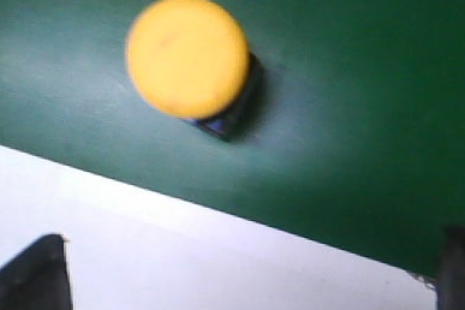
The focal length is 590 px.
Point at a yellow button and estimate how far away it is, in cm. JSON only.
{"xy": [185, 47], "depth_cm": 16.7}
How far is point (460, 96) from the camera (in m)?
0.25
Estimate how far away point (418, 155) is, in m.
0.25
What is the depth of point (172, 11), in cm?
16.9
